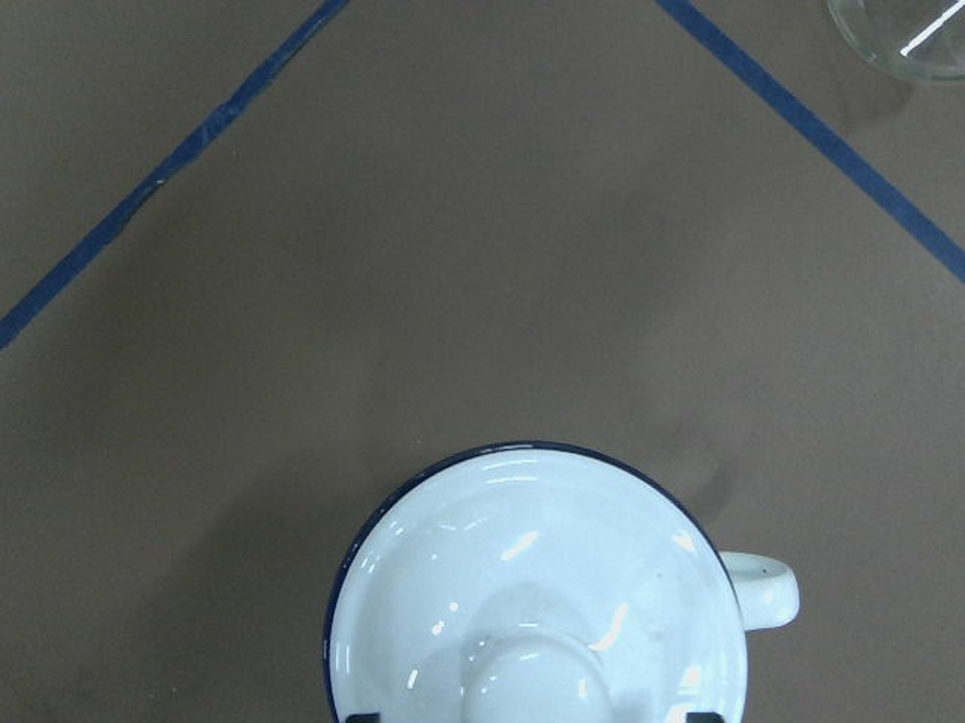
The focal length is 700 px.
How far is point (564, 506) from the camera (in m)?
0.178
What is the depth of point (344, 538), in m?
0.288
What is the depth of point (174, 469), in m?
0.293
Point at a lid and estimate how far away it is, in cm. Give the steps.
Location: (531, 583)
Edge pixels: (340, 582), (729, 582)
Apparent size = 729 - 340 = 389 px
Actual size: about 10.0 cm
Depth = focal length * actual size / apparent size = 700 * 10.0 / 389 = 18.0 cm
